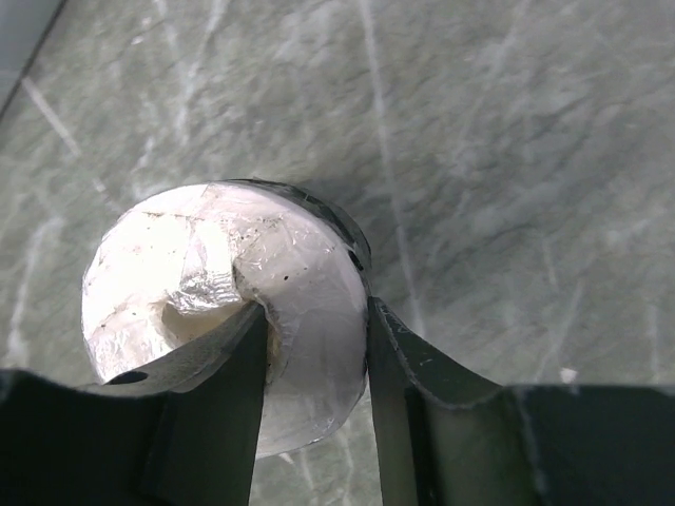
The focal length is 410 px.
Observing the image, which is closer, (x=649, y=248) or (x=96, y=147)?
(x=649, y=248)

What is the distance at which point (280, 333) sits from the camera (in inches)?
5.17

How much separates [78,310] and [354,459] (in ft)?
0.645

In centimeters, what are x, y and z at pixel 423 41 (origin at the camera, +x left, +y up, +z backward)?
(-4.5, 11.0, -21.1)

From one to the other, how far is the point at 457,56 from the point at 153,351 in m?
0.197

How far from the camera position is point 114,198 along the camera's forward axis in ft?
0.795

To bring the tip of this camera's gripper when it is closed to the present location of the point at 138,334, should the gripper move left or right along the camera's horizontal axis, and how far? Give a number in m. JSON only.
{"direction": "left", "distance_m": 0.058}

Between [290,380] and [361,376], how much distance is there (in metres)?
0.023

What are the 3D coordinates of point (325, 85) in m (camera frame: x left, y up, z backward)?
(0.006, 0.091, -0.220)

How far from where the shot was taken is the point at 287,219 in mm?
129

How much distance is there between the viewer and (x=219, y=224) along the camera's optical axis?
129 mm

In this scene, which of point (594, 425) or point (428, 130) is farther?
point (428, 130)

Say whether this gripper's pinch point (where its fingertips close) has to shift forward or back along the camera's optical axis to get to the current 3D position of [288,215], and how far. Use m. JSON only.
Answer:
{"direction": "back", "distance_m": 0.020}

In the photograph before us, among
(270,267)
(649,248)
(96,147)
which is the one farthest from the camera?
(96,147)

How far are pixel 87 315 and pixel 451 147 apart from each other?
184 mm

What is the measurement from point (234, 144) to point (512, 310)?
0.593 ft

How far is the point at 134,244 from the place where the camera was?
0.134 m

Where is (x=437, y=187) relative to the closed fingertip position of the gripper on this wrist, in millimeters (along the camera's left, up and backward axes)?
(-60, 55, -74)

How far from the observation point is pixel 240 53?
0.726ft

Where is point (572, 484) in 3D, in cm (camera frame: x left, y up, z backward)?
(-1.7, -1.6, -2.9)

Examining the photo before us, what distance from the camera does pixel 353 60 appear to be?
0.216m

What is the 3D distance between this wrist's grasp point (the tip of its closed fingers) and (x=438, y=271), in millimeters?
103

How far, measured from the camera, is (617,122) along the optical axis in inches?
8.22

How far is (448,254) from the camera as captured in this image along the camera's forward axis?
0.750 ft

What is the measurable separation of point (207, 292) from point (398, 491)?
0.269ft

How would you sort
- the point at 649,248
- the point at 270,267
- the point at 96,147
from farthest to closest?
the point at 96,147 > the point at 649,248 > the point at 270,267

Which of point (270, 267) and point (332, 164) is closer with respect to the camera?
point (270, 267)
